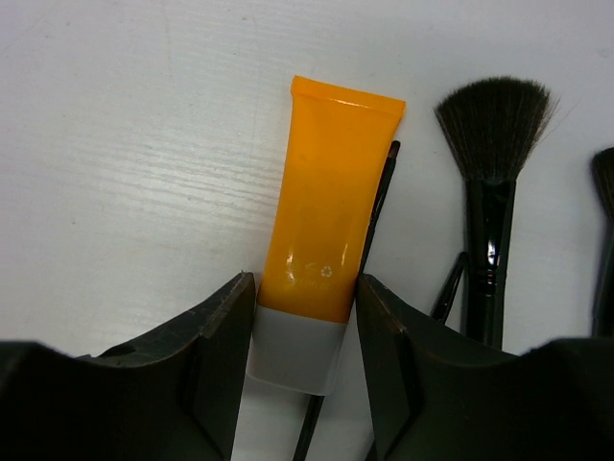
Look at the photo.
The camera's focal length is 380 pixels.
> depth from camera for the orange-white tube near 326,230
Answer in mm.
The camera is 136 millimeters from the orange-white tube near 326,230.
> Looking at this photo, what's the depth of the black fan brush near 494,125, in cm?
The depth is 14.5 centimeters.
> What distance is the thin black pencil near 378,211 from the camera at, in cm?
It's roughly 15.3 centimeters from the lens.
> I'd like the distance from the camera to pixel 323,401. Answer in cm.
The depth is 15.4 centimeters.
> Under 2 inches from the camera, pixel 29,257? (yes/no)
no
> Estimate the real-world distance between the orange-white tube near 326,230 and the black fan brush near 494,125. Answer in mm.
Looks like 78 millimeters.
